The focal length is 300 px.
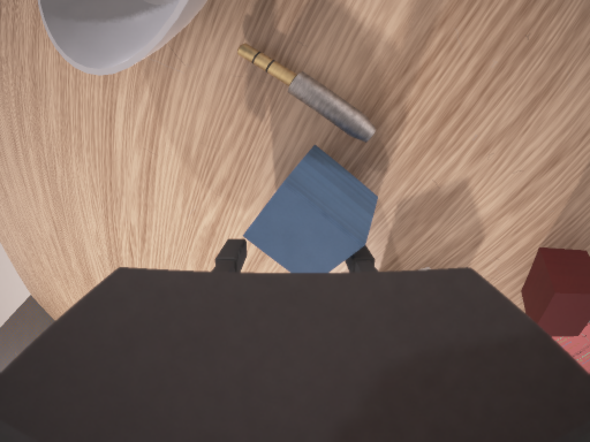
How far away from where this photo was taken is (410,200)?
13.7cm

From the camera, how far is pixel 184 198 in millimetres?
193

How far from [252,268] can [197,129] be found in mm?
103

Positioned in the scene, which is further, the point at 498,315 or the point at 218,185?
the point at 218,185

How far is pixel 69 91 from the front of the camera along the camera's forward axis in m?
0.176

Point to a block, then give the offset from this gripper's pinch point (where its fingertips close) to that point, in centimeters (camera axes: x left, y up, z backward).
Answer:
(315, 216), offset (-0.8, 1.5, 3.6)

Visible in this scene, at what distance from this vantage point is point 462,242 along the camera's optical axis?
0.452 feet

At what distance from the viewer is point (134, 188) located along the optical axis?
0.687 ft

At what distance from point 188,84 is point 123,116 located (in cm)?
6.5

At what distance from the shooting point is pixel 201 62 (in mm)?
132

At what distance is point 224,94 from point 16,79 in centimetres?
28.1

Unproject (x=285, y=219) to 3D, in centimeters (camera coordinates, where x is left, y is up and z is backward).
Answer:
(0.4, 0.1, -11.9)

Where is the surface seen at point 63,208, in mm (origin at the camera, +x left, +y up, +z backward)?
(282, 15, -291)

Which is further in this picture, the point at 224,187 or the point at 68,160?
the point at 68,160

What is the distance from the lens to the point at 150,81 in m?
0.148

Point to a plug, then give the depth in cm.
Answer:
(314, 94), 11.4 cm

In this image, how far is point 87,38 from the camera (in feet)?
0.348

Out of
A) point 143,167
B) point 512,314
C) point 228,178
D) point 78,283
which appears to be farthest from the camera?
point 78,283

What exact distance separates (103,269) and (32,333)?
4.382 ft
